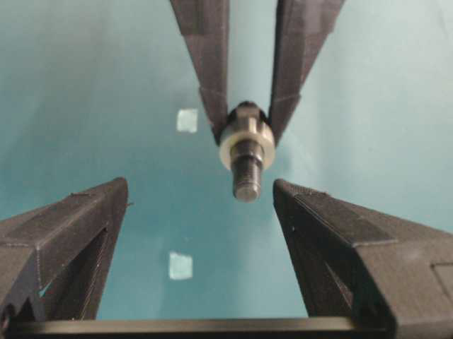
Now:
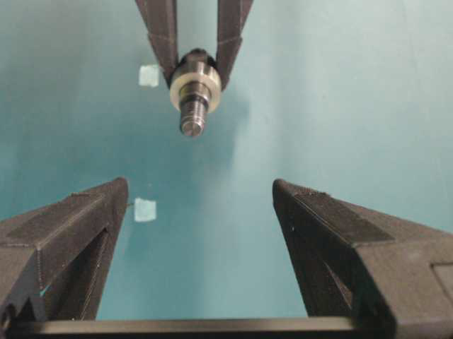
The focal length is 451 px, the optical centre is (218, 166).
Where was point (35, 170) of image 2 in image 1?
hidden
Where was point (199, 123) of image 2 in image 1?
[255, 188]
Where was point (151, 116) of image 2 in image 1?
[189, 164]
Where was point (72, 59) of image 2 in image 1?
[109, 102]
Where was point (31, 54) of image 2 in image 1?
[67, 95]
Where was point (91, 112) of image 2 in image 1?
[128, 158]
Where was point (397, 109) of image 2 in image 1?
[445, 162]
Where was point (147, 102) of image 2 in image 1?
[185, 149]
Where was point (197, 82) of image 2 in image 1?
[250, 141]
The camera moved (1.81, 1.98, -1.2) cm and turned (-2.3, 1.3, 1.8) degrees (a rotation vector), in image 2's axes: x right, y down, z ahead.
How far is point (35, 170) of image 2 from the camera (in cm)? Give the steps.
Match in image 1: hidden, so can't triangulate
Depth ≈ 26.0 cm
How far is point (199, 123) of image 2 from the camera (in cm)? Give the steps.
Match in image 1: (255, 188)
Lens distortion: small
With the camera's turn undone = (255, 188) rotated by (2.3, -1.3, -1.8) degrees = (245, 169)
Disparity in x = 245 − 199 = 46 px
Pixels from centre = 245 − 218 = 27 px
Depth = (focal length × move right − pixels from centre × move ahead) / disparity = (451 × 1.81 − 27 × (-1.2)) / 46 = (816.31 − (-32.4)) / 46 = 848.71 / 46 = 18.5 cm
